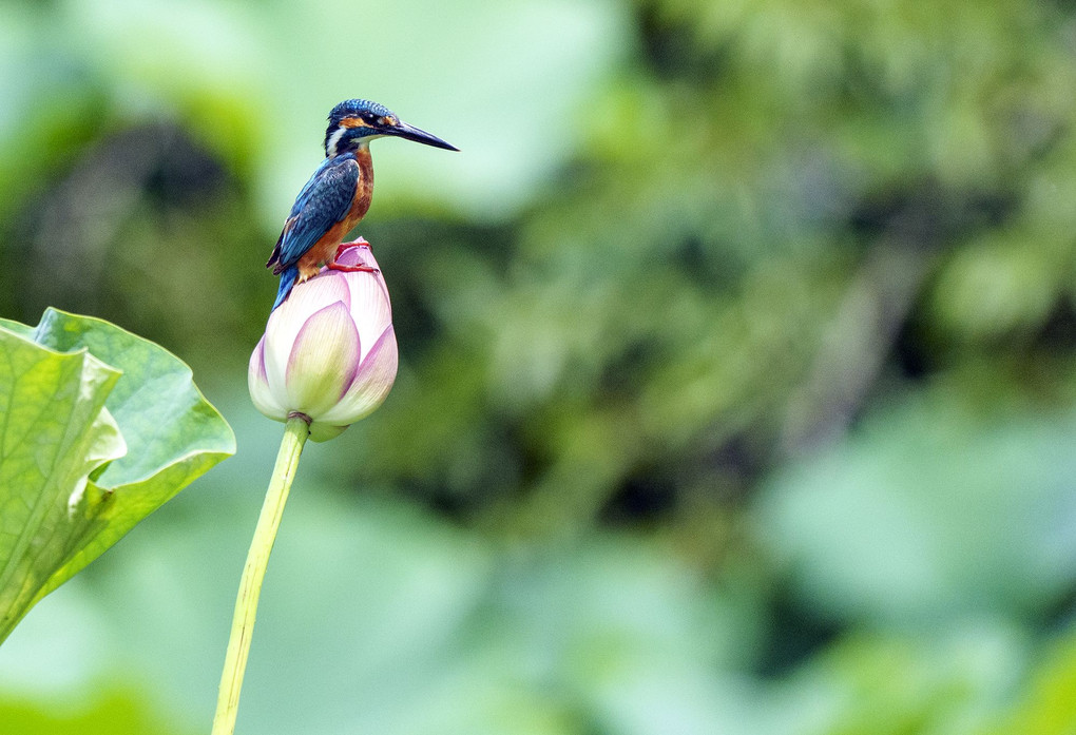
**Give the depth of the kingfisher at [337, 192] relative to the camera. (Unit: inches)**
33.7 inches

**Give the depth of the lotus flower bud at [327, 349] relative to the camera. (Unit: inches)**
32.2 inches

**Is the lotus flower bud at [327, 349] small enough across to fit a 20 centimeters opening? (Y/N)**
Y

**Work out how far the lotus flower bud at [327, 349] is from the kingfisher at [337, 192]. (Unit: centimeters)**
9.2 centimeters

